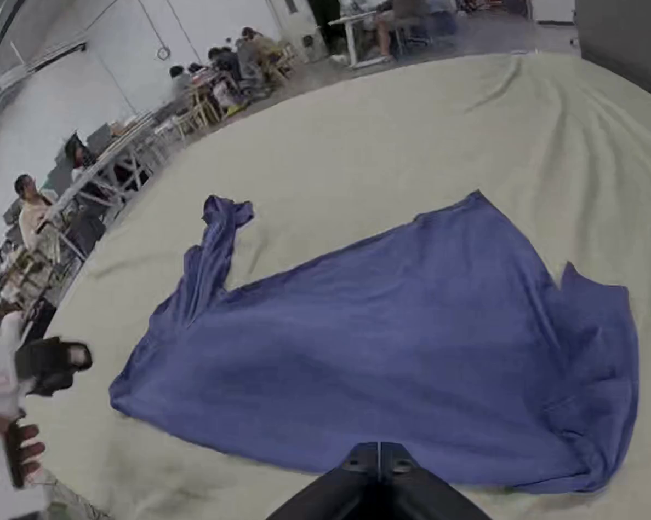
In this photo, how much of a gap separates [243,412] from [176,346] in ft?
0.601

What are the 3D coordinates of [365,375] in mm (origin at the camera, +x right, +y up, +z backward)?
(35, -106, -271)

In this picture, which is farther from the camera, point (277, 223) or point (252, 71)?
point (252, 71)

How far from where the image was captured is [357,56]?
3.784 metres

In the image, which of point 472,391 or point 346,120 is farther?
point 346,120

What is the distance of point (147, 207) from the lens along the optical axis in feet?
3.367

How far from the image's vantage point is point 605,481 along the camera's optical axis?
4.70 inches

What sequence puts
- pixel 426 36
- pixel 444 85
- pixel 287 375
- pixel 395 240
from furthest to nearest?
pixel 426 36, pixel 444 85, pixel 395 240, pixel 287 375

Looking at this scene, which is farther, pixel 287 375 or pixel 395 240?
pixel 395 240

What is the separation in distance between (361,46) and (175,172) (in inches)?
151.51

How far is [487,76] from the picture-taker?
73.9cm

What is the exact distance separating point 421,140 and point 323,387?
0.475 metres

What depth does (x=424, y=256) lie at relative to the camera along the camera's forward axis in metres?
0.340

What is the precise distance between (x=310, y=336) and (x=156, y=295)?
0.378 m

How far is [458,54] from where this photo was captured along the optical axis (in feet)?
10.433

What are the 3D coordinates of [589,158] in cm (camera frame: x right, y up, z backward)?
(39.4, 18.0, -35.1)

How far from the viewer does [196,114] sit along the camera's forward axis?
4510 millimetres

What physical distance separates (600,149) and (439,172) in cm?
28.6

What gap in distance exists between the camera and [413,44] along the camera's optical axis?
12.559 ft

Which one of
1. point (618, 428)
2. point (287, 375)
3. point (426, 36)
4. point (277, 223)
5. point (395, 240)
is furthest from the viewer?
point (426, 36)

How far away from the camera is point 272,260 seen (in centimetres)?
45.6

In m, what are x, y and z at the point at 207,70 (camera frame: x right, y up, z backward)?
(-1.963, 3.056, -4.293)

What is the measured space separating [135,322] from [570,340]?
2.173 ft
